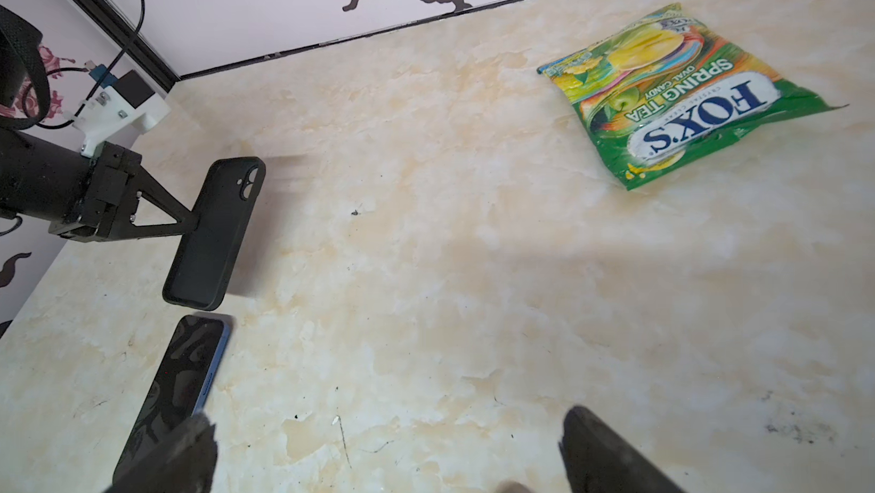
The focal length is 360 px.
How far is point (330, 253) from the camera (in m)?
0.362
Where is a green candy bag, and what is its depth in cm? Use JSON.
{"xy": [677, 97], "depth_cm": 27.2}
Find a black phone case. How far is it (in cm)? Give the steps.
Pixel: (214, 230)
Edges: (188, 306), (239, 157)
Size in pixels = sqrt((239 - 188)**2 + (306 - 157)**2) = 157 px
Physical size ~ 15.0 cm
Depth = focal length * physical size / size in pixels = 360 * 15.0 / 157 = 34.4 cm
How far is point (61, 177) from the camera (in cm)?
28.0
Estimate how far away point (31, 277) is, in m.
0.601
